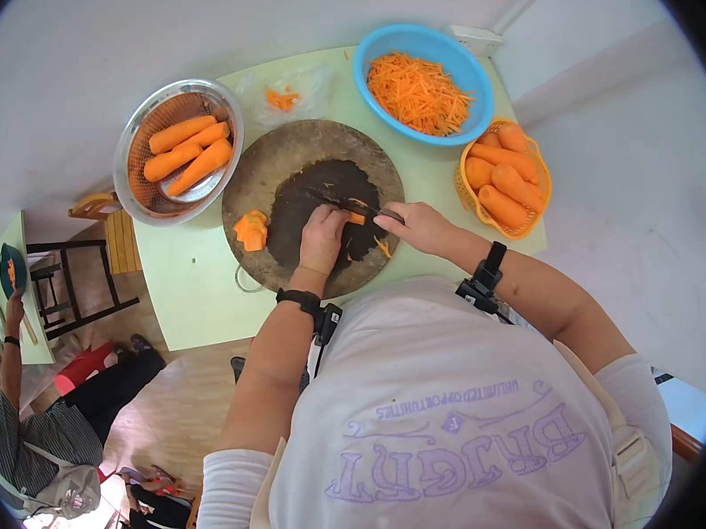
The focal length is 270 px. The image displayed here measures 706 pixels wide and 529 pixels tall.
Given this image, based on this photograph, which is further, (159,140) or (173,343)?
(173,343)

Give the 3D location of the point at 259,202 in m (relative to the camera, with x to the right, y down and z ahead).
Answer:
(-0.171, -0.113, 0.468)

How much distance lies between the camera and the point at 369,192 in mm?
486

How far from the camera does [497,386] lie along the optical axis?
0.549 feet

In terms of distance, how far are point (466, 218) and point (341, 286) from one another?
31.2 cm

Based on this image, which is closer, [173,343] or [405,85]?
[405,85]

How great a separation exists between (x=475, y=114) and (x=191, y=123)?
1.957 ft

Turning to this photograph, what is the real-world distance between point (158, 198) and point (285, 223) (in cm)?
29.6

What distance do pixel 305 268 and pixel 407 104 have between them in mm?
353

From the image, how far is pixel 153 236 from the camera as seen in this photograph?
1.558 ft

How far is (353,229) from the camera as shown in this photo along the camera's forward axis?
0.496m

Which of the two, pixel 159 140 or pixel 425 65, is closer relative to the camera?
pixel 159 140

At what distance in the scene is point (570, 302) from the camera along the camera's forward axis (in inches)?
9.71

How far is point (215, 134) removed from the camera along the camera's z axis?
1.438ft

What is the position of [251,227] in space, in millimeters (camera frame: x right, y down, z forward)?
(-174, -64, 439)

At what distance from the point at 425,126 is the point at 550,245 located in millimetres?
2279

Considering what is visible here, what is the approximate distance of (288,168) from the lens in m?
0.466

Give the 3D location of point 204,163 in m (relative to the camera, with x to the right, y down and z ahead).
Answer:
(-0.286, -0.195, 0.441)

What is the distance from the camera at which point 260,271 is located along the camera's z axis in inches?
18.90

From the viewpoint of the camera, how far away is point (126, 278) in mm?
1231

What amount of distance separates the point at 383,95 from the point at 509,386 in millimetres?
512
